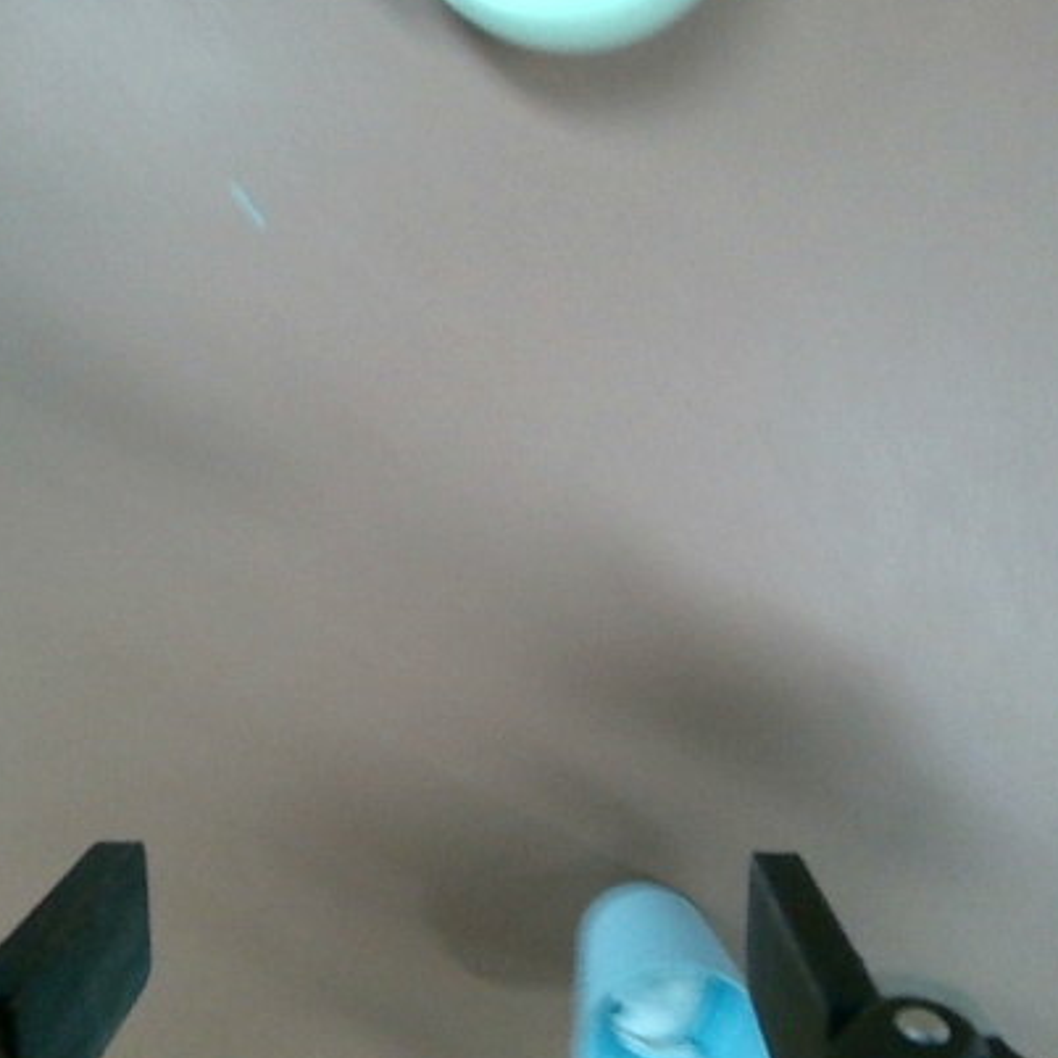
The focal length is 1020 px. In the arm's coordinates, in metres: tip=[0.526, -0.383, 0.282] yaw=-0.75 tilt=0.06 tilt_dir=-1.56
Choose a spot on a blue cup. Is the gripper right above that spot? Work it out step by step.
Blue cup: at (667, 1054)
Where the gripper would land: (463, 578)
Offset right in the picture ≈ 0.081 m
Offset up in the picture ≈ -0.195 m
Picture right, in the arm's axes = (cos(yaw), sin(yaw)) = (cos(-0.75), sin(-0.75)) = (0.732, -0.682)
Picture up, in the arm's axes = (-sin(yaw), cos(yaw)) = (0.682, 0.732)
Move = offset right × picture right + offset up × picture up = 0.081 × (0.732, -0.682) + (-0.195) × (0.682, 0.732) = (-0.074, -0.198) m
Goal = tip + move = (0.526, -0.383) + (-0.074, -0.198) = (0.452, -0.581) m
Distance to move = √((-0.074)² + (-0.198)²) = 0.211 m
Lined up (within 0.02 m)? 0.211 ≥ 0.02, so no
